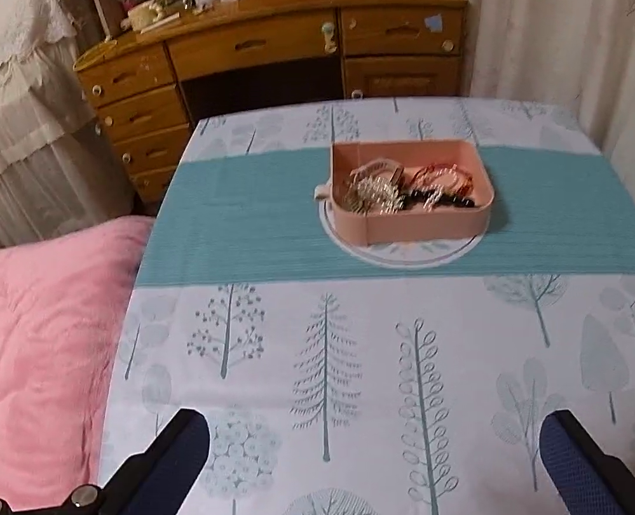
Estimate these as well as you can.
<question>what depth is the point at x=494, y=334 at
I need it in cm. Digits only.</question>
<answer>34.1</answer>
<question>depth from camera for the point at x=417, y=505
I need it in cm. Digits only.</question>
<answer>25.9</answer>
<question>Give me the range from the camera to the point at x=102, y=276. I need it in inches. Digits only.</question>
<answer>25.6</answer>
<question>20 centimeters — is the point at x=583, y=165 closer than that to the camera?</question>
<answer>No</answer>
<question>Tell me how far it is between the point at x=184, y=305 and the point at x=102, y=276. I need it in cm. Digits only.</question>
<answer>34.3</answer>
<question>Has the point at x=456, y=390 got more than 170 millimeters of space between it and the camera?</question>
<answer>Yes</answer>
